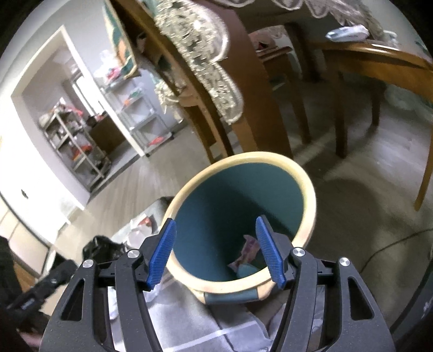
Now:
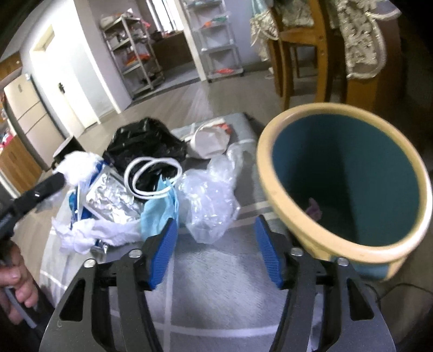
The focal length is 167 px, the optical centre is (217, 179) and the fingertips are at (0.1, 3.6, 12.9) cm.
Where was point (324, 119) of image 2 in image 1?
[212, 180]
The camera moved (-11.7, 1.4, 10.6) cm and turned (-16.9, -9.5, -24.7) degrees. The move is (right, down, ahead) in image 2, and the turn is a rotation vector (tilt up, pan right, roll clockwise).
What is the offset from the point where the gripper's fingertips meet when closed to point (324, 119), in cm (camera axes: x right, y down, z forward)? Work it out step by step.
Match in image 1: (212, 180)
Lens distortion: too large to triangulate
Depth ≈ 22.8 cm
Right of the camera ≈ 18.3 cm
Down from the camera ≈ -10.2 cm
Offset = (right, down, depth) - fingertips = (18.3, -10.2, 22.8) - (0.1, 3.6, 12.9) = (18.2, -13.8, 9.9) cm
Between the fingers? no
